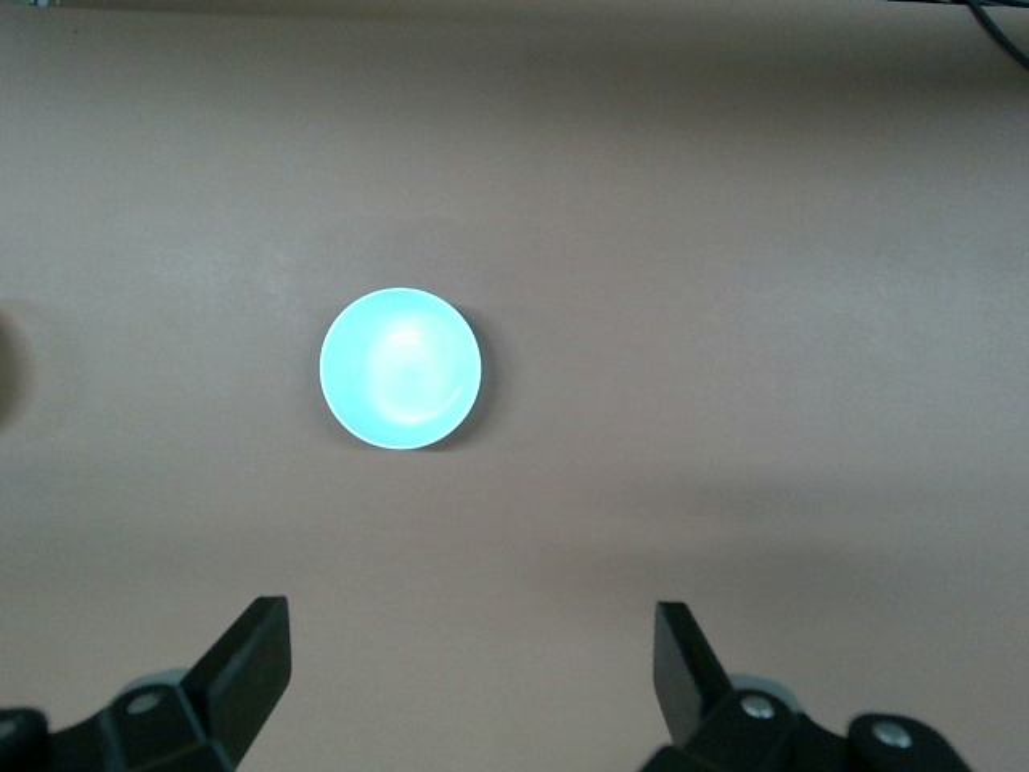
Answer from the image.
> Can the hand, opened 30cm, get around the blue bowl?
Yes.
